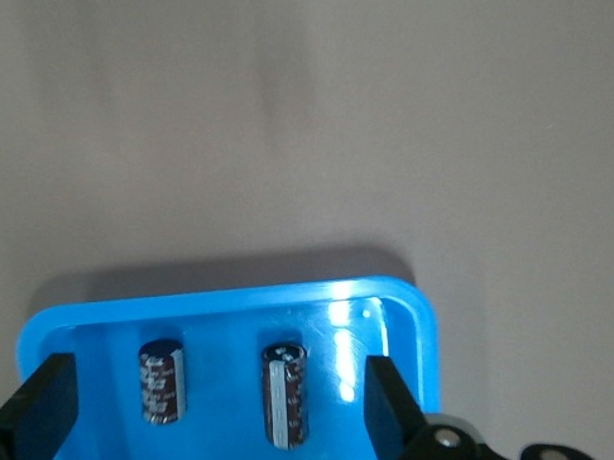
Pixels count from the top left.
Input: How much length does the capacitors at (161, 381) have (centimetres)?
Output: 5.3 cm
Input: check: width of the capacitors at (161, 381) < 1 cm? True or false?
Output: false
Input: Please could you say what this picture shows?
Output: The picture shows a blue tray holding two dark, striped cylindrical parts on a grey surface, with black gripper fingers at the bottom of the view.
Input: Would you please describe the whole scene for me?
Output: A shiny blue tray sits on a plain grey surface, casting a shadow along its far edge. Inside it are two dark cylinders with light stripes and printed markings, which look like capacitors. Black gripper fingers reach in from the lower left and lower right.
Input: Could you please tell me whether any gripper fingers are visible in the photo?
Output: Yes, two black ones.
